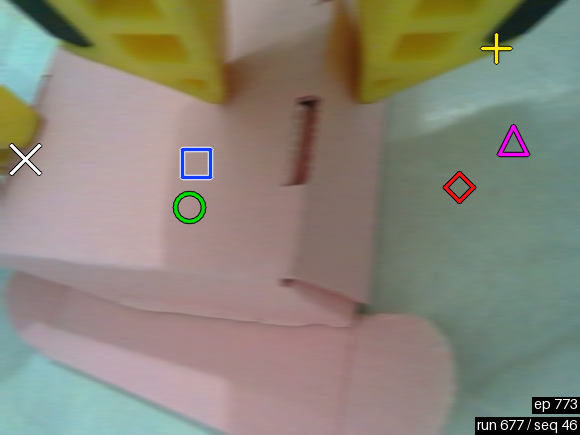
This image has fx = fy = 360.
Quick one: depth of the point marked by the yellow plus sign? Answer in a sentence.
The point marked by the yellow plus sign lies at roughly 0.065 metres from the camera.
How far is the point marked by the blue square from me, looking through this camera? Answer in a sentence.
The camera sees the point marked by the blue square at a depth of 0.086 metres.
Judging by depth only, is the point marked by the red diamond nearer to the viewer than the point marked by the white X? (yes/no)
Yes.
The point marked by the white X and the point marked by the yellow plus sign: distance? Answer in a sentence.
The vector from the point marked by the white X to the point marked by the yellow plus sign has a length of 0.167 metres.
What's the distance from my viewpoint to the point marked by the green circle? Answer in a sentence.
The distance from the camera to the point marked by the green circle is 0.081 metres.
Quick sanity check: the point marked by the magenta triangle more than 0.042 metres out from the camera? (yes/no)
Yes.
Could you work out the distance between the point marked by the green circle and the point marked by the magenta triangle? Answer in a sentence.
The 3D distance between the point marked by the green circle and the point marked by the magenta triangle comes to 0.082 metres.
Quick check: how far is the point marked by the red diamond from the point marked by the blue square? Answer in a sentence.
distance from the point marked by the red diamond to the point marked by the blue square is roughly 0.068 metres
